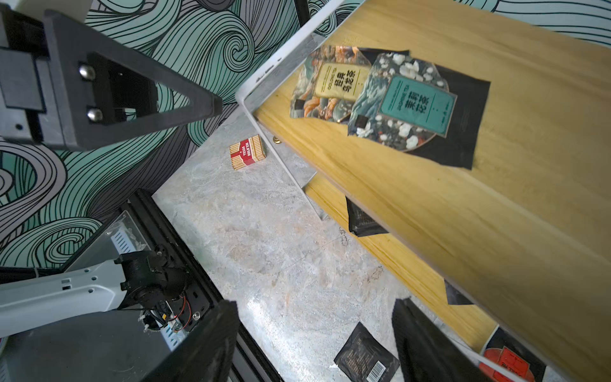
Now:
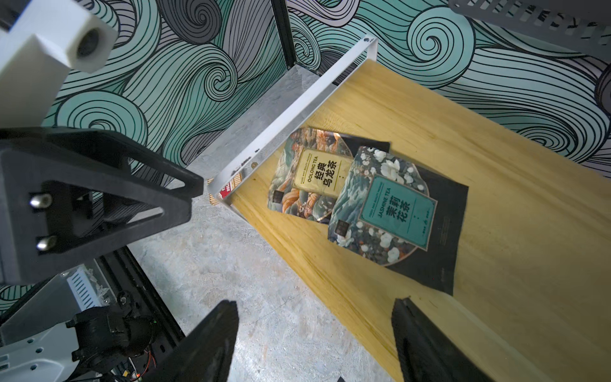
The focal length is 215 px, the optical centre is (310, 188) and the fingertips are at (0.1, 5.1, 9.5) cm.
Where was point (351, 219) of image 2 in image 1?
[370, 113]
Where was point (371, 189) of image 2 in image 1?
[390, 87]
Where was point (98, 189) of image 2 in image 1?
[131, 70]
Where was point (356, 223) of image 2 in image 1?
[375, 116]
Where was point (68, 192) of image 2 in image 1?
[106, 72]
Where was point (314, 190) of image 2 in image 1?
[334, 95]
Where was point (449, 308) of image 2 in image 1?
[469, 186]
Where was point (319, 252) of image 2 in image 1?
[339, 149]
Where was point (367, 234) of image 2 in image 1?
[386, 125]
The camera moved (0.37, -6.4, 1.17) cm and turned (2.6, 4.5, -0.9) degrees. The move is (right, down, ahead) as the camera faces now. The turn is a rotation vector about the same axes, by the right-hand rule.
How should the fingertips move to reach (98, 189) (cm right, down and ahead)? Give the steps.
In image 1: (131, 70)
Lens distortion: small
With the camera's turn undone = (131, 70) rotated by (-2.6, -4.5, 0.9) degrees = (107, 72)
Parallax in y = 72 - 189 = -117 px
Pixels from centre = 72 - 188 = -116 px
Depth = (focal length × move down - pixels from centre × move ahead) / parallax = (215 × (-6.4) - (-116) × 1.17) / (-117) = (-1376 - (-135.72)) / (-117) = -1240.28 / (-117) = 10.6 cm
Right of the camera = (x - centre x) × depth / focal length = (98 - 310) × 10.6 / 215 = -10.5 cm
Down from the camera = (y - centre y) × depth / focal length = (189 - 188) × 10.6 / 215 = 0.0 cm
Offset = (right, down, depth) - fingertips = (-10.5, 0.0, 10.6) - (0.1, 5.1, 9.5) = (-10.6, -5.1, 1.1) cm
Would the fingertips close on that exact spot? no
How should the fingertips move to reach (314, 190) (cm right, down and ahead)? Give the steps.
In image 1: (334, 95)
Lens distortion: small, but non-square pixels can throw off triangulation
Estimated depth ≈ 16.9 cm
Right of the camera = (x - centre x) × depth / focal length = (314 - 310) × 16.9 / 215 = 0.3 cm
Down from the camera = (y - centre y) × depth / focal length = (190 - 188) × 16.9 / 215 = 0.2 cm
Offset = (right, down, depth) - fingertips = (0.3, 0.2, 16.9) - (0.1, 5.1, 9.5) = (0.2, -4.9, 7.4) cm
Would the fingertips close on that exact spot? no
